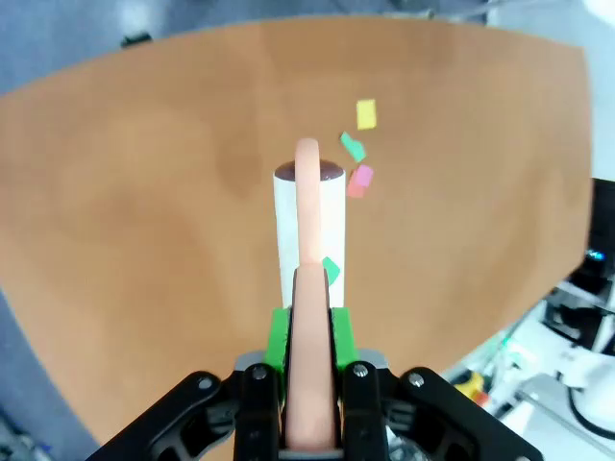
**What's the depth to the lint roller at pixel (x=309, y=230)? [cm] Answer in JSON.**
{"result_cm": 14.7}

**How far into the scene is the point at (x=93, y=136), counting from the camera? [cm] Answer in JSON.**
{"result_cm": 27.7}

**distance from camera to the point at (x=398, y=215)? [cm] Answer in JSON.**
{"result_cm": 43.7}

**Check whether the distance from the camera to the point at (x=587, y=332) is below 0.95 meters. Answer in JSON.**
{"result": false}

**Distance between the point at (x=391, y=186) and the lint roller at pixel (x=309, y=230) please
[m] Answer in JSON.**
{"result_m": 0.300}

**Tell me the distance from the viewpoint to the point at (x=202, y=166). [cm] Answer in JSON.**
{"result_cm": 32.8}

